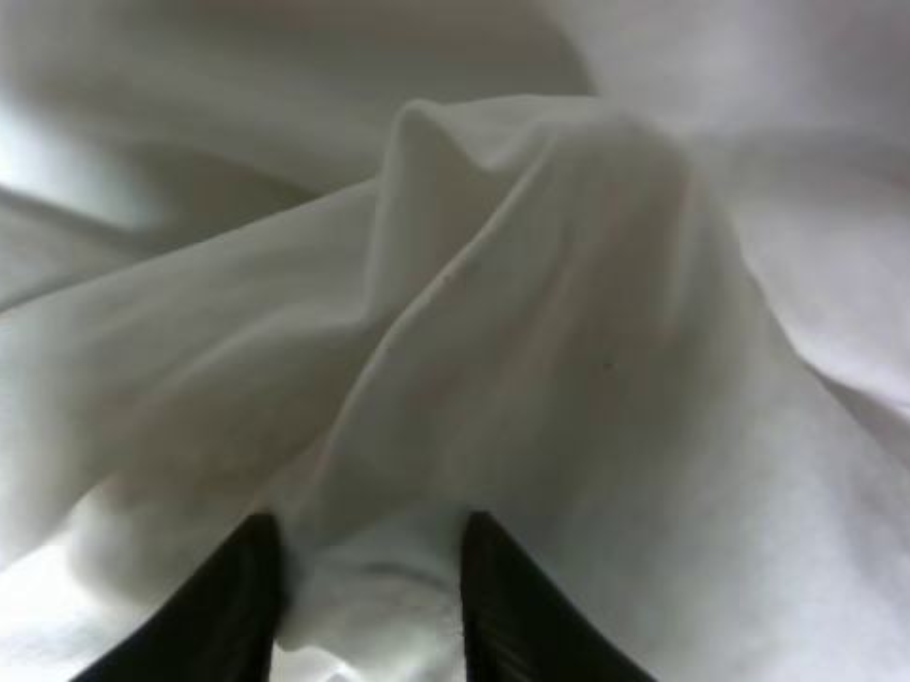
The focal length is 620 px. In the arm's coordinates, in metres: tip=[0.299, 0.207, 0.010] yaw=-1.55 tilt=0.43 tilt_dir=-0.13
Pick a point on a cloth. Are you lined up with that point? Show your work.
Cloth: pixel (372, 266)
Spot straight below the gripper: (363, 533)
Error right in the image ≈ 0.001 m
Error up in the image ≈ 0.048 m
Image right, in the arm's axes = (cos(yaw), sin(yaw)) = (cos(-1.55), sin(-1.55)) = (0.021, -1.000)
Image up, in the arm's axes = (-sin(yaw), cos(yaw)) = (1.000, 0.021)
Move = error right × image right + error up × image up = 0.001 × (0.021, -1.000) + 0.048 × (1.000, 0.021) = (0.048, 0.000) m
Goal = tip + move = (0.299, 0.207) + (0.048, 0.000) = (0.347, 0.207) m
Distance to move = √(0.048² + 0.000²) = 0.048 m
Lined up (within 0.02 m)? 0.048 ≥ 0.02, so no
